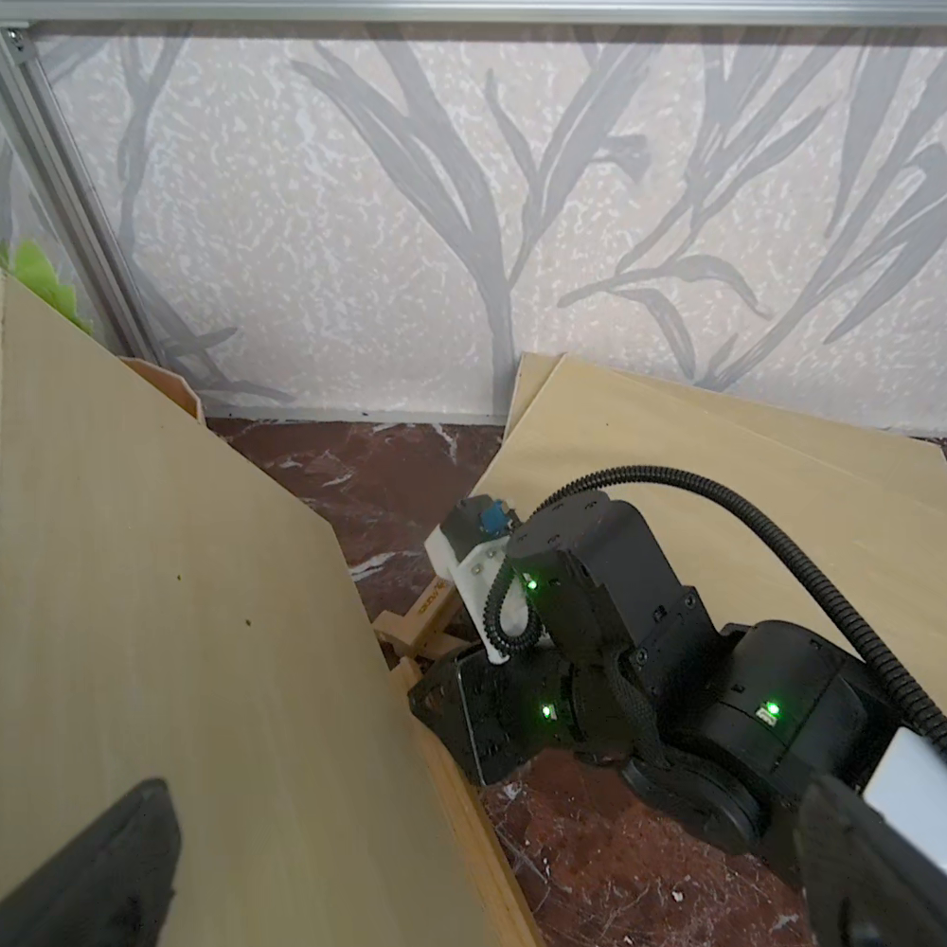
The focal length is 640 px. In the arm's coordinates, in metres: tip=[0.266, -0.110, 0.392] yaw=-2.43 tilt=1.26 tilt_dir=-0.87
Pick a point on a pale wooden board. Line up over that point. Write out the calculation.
Pale wooden board: pixel (328, 853)
Going straight down, the gripper lands: below the picture
Offset right in the picture: about -0.057 m
Offset up in the picture: about 0.040 m
Picture right, in the arm's axes = (cos(yaw), sin(yaw)) = (cos(-2.43), sin(-2.43)) = (-0.757, -0.653)
Picture up, in the arm's axes = (-sin(yaw), cos(yaw)) = (0.653, -0.757)
Move = offset right * picture right + offset up * picture up = -0.057 * (-0.757, -0.653) + 0.040 * (0.653, -0.757) = (0.069, 0.007) m
New position = tip + move = (0.266, -0.110) + (0.069, 0.007) = (0.335, -0.103) m
Length of the move = sqrt(0.069^2 + 0.007^2) = 0.069 m
Lined up before moving (within 0.02 m)? 0.069 >= 0.02, so no
